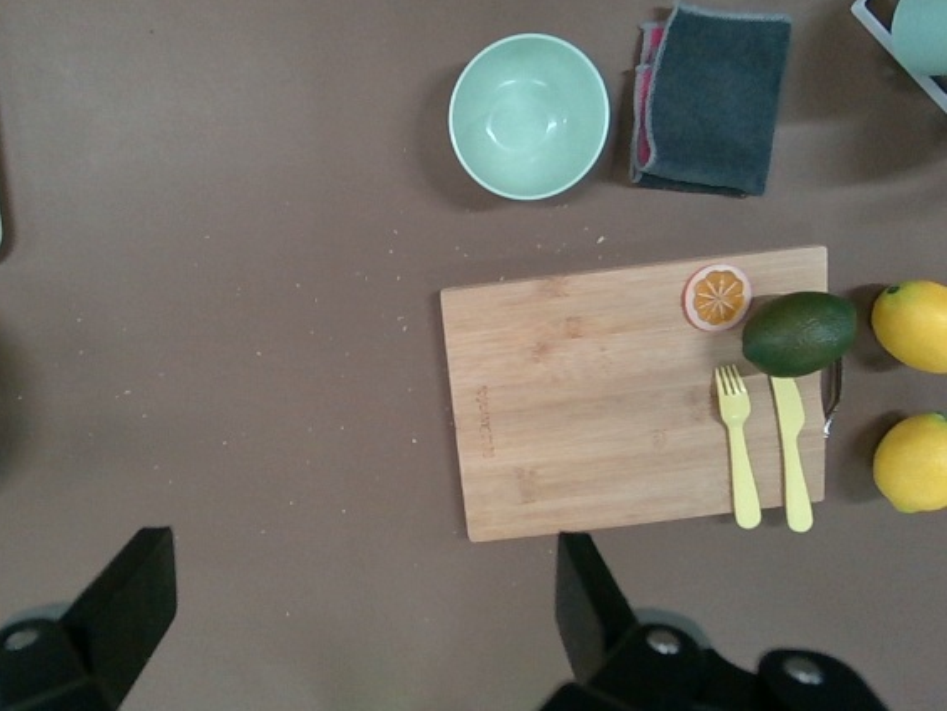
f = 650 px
My fingers reach the blue bowl @ (528, 111) once I move 10.6 cm to the right, 17.8 cm up and 38.0 cm forward.
Seen from the wrist camera, the cutting board @ (590, 430) is offset from the fingertips by 17.1 cm to the right.
Projected onto the approach axis, the distance from the fingertips to the cutting board @ (590, 430) comes to 40.3 cm.
